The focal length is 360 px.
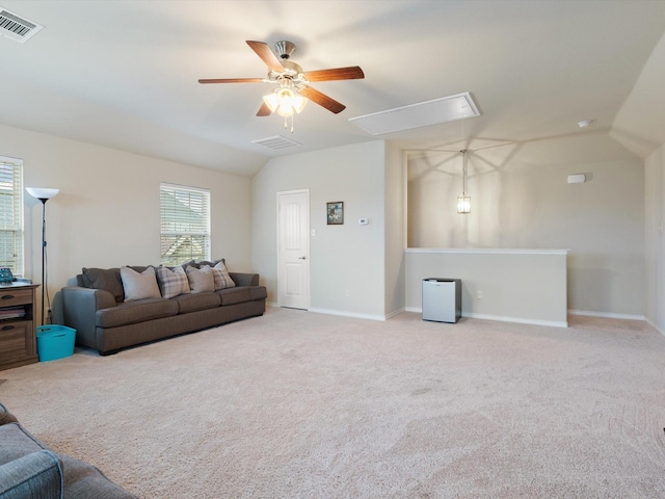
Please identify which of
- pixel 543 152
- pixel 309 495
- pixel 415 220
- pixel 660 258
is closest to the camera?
pixel 309 495

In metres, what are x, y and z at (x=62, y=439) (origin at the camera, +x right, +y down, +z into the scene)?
(-1.64, 1.16, 2.20)

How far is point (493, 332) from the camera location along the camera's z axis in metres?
4.80

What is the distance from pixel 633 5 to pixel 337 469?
3.36 m

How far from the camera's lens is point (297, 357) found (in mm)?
3791

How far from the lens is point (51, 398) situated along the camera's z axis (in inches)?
109

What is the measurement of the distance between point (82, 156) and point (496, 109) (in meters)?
5.14

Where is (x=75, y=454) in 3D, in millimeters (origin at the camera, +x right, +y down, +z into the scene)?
(-1451, 1158, 2039)

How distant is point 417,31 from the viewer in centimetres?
266

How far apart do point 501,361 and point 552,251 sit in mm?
2369

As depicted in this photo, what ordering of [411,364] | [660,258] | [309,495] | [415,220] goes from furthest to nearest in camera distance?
[415,220]
[660,258]
[411,364]
[309,495]

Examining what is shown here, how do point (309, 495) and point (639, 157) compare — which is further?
point (639, 157)

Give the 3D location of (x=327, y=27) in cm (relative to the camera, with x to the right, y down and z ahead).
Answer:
(-3, -160, 261)

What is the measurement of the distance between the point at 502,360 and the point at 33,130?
18.9 ft

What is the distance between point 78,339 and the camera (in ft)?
13.5

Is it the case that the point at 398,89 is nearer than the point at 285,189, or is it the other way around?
the point at 398,89

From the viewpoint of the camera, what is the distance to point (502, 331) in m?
4.86

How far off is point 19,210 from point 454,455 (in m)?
4.98

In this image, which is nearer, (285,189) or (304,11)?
(304,11)

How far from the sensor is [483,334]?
470cm

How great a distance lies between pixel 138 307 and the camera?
13.6 feet

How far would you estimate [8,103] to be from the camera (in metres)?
3.70

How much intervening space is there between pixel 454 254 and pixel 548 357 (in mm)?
2402
